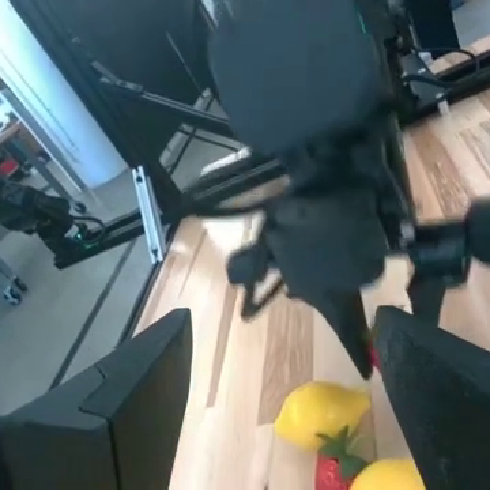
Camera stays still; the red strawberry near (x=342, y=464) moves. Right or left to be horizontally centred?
Left
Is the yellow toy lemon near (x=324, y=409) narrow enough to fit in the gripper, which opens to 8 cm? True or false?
True
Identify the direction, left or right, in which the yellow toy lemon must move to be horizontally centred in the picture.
Left
